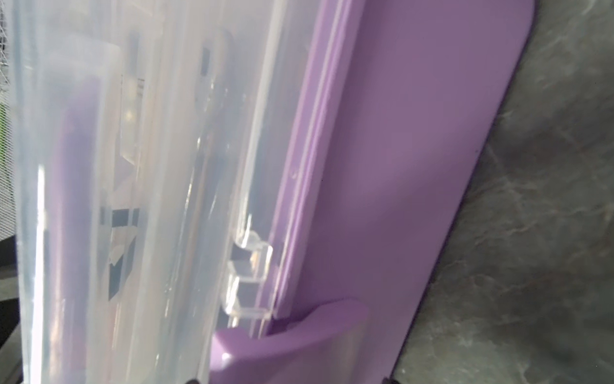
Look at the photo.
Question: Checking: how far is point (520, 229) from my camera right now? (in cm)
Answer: 10.3 cm

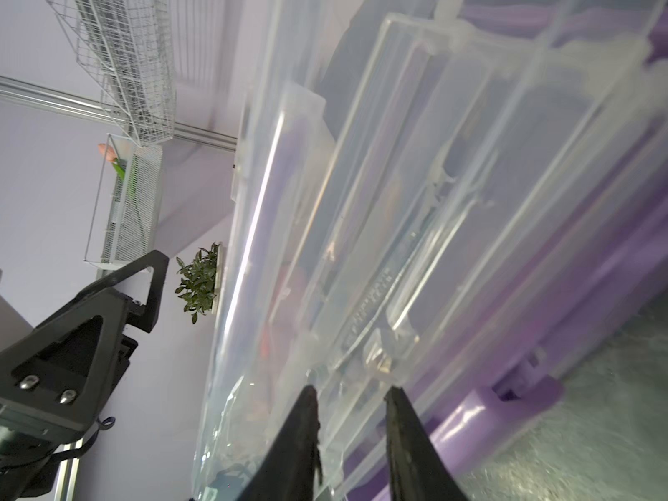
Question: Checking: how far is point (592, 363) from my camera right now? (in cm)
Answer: 13.3 cm

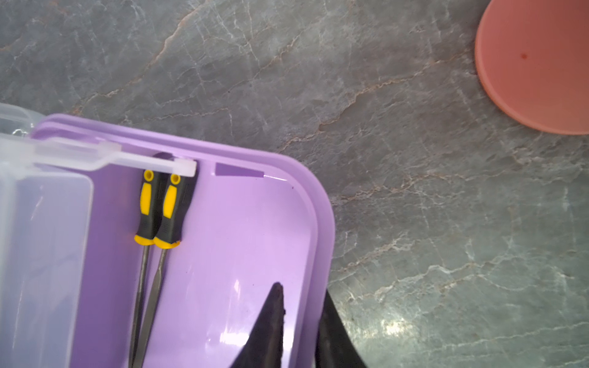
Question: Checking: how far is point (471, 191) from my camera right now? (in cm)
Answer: 12.5 cm

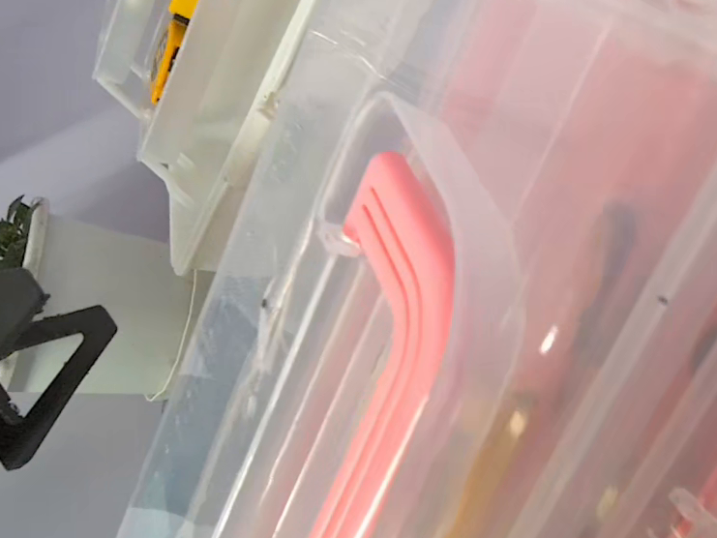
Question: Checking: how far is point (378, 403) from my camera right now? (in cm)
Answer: 13.0 cm

